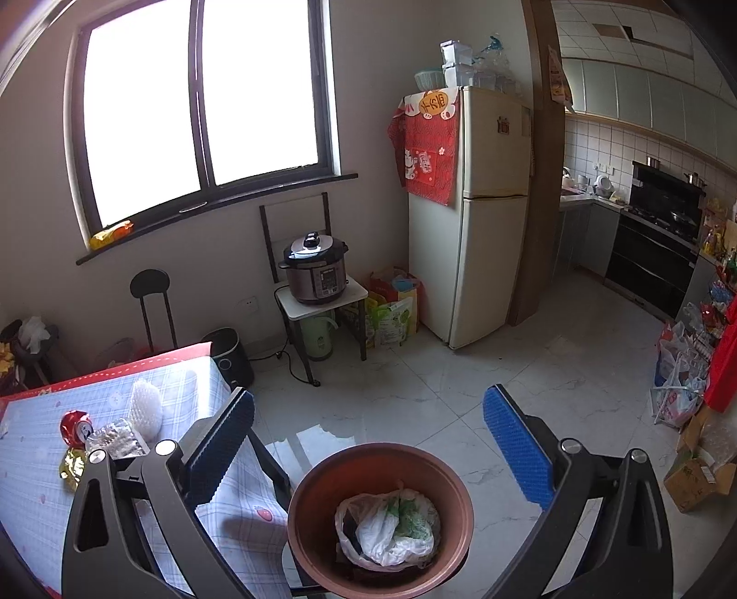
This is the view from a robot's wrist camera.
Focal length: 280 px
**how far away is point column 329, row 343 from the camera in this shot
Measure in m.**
About 1.570 m.

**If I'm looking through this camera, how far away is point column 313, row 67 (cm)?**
About 113.6 cm.

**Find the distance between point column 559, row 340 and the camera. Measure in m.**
About 1.553 m.

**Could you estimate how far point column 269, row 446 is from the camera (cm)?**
About 110.9 cm.

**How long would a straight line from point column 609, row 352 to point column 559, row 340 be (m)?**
About 0.420 m.

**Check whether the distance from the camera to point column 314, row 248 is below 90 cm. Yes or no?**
No.

